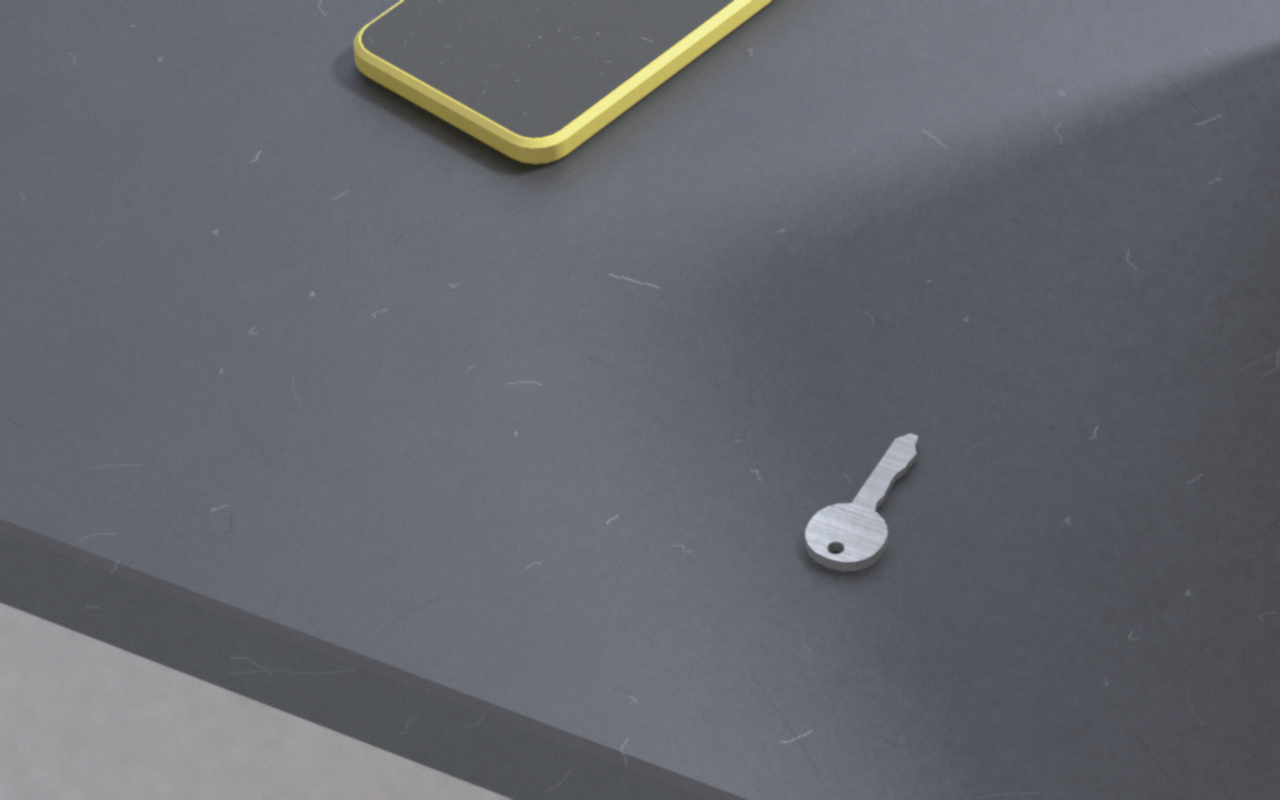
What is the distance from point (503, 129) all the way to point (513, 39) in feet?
0.12

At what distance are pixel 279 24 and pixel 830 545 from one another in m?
0.24

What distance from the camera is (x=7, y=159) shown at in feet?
3.56

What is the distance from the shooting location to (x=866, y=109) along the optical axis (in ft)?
3.56

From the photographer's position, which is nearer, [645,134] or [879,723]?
[879,723]

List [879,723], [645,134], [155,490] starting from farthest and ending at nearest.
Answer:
[645,134] > [155,490] > [879,723]

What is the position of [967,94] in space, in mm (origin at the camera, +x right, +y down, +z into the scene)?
(83, -77, 1089)

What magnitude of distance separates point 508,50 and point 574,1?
25 millimetres

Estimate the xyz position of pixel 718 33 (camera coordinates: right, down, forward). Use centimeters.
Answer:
(2.0, -9.4, 110.5)

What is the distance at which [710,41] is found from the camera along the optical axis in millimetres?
1104

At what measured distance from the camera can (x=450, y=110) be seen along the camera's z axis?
1.08 m

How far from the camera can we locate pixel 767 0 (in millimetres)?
1116

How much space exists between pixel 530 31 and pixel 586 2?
1.8 cm

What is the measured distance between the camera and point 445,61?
1.09 m

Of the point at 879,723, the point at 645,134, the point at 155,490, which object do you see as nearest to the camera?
the point at 879,723

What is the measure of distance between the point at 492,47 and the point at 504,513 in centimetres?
16.0

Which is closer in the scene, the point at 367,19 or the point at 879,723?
the point at 879,723

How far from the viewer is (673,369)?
1021mm

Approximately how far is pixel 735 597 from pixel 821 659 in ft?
0.09

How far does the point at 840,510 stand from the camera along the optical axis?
0.98 metres

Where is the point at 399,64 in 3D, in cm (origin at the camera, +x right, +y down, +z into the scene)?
(-6.1, -8.5, 109.4)

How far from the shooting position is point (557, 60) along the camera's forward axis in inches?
43.03

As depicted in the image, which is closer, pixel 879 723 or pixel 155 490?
pixel 879 723
